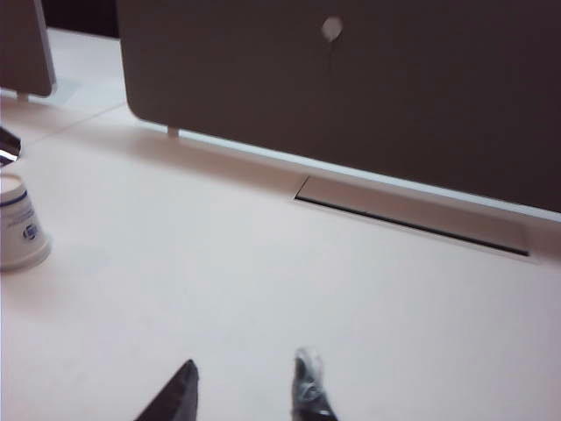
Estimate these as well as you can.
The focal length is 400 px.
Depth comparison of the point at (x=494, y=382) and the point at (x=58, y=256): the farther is the point at (x=58, y=256).
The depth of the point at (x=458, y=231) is 64 cm.
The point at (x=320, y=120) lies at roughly 72 cm from the camera.
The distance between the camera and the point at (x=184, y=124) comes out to 81 cm.
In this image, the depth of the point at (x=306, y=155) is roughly 76 cm.
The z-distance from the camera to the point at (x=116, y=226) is 56 cm.
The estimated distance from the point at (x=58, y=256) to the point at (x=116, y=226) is 8 cm.
